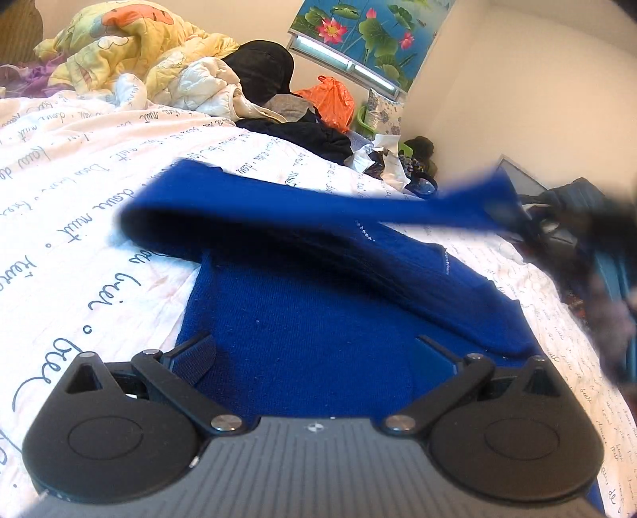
Give me the depth of the surface at column 512, row 175.

About 77.4in.

which is nearer, the surface at column 491, row 243 or the surface at column 243, row 352

The closer one is the surface at column 243, row 352.

Compute the depth of the surface at column 382, row 458 in camera coordinates.

Close to 1.9in.

Which of these is closer to the viewer: the surface at column 342, row 126 or the surface at column 440, row 68?

The nearer one is the surface at column 342, row 126.

I'm checking: the surface at column 526, row 304 further than 40in from the camera? Return a boolean.

False

Report the point-to-point distance between the surface at column 512, row 175 and the surface at column 243, row 352.

Around 102.5in, point to point.

